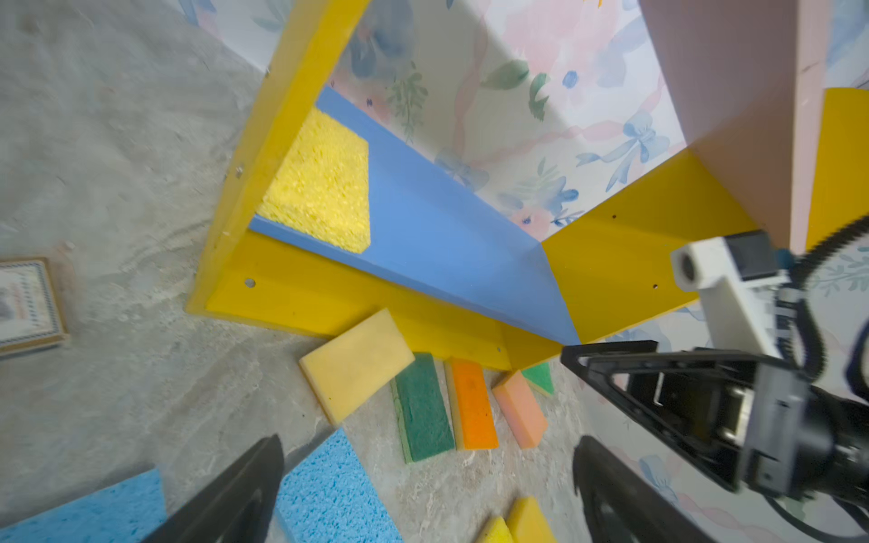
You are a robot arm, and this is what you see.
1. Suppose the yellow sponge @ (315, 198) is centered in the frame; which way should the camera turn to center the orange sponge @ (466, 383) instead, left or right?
right
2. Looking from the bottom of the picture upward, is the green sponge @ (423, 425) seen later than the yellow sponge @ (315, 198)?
no
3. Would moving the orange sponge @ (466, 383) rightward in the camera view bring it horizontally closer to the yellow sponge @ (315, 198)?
no
